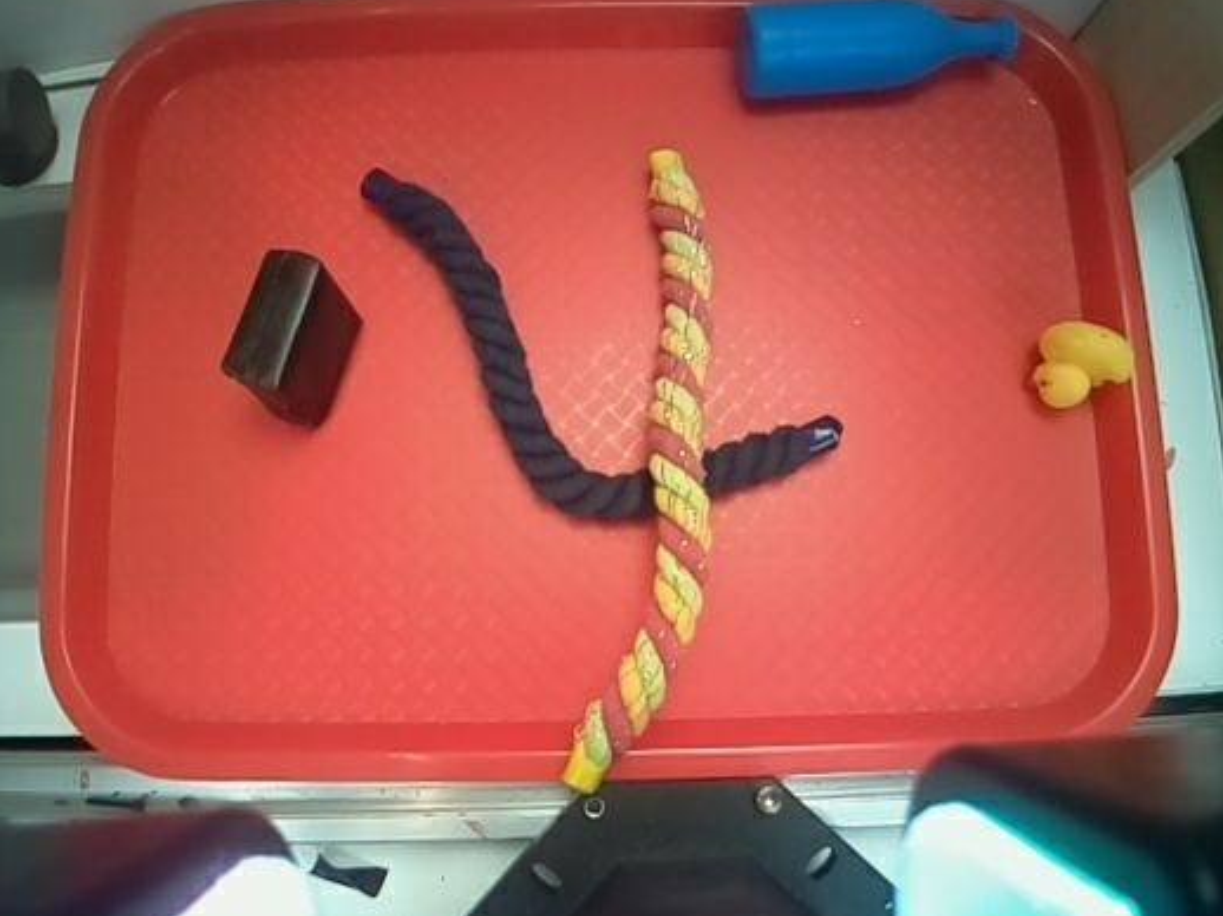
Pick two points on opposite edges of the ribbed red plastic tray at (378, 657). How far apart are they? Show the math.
Real span ≈ 41.2 cm
Opposite edges: (56, 392), (1153, 371)
Apparent span = √((1153 - 56)² + (392 - 371)²) = 1097 px
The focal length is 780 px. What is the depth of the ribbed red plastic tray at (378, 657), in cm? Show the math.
Depth = focal length · real span / apparent span = 780 · 41.2 / 1097 = 29.3 cm
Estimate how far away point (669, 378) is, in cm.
27.1
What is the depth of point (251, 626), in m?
0.28
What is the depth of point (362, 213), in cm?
29.3
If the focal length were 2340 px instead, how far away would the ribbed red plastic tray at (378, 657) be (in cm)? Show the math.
Depth = focal length · real span / apparent span = 2340 · 41.2 / 1097 = 87.9 cm
